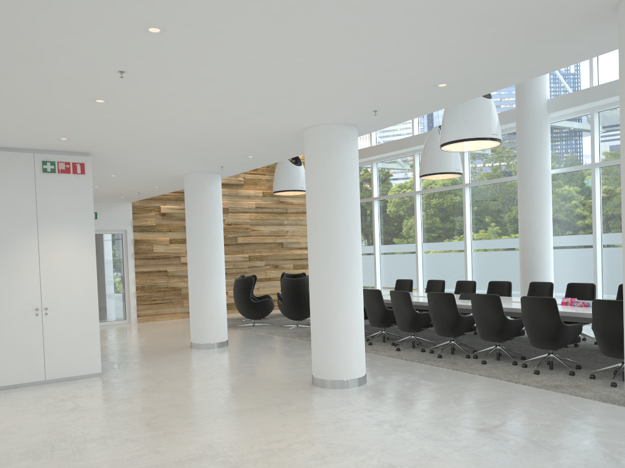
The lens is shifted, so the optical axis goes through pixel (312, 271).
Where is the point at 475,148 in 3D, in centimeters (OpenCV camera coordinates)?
(244, -184, 808)

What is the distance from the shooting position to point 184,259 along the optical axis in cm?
1454

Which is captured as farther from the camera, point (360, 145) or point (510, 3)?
point (360, 145)

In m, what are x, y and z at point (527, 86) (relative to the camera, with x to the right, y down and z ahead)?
(4.36, -3.76, 10.98)

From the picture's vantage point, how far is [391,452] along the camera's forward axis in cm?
427

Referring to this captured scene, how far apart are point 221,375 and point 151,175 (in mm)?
4208

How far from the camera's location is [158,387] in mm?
6731

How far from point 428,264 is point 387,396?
8981 millimetres

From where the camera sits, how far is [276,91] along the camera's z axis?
16.3 ft

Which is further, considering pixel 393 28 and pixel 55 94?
pixel 55 94

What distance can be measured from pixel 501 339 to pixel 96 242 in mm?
10175

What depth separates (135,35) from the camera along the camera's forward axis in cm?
363

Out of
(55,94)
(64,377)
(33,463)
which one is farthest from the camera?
(64,377)

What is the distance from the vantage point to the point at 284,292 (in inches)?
457

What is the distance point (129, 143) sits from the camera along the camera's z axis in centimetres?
694

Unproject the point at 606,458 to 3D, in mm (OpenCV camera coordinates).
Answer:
(2174, 1383, 3995)

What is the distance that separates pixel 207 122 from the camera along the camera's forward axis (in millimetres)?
6034

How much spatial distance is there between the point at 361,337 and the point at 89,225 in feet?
13.3

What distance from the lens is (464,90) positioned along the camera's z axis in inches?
203

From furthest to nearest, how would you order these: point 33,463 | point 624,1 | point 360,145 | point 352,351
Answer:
point 360,145
point 352,351
point 33,463
point 624,1

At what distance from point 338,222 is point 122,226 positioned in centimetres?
901

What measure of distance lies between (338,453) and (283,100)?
10.8ft

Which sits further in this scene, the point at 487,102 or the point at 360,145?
the point at 360,145
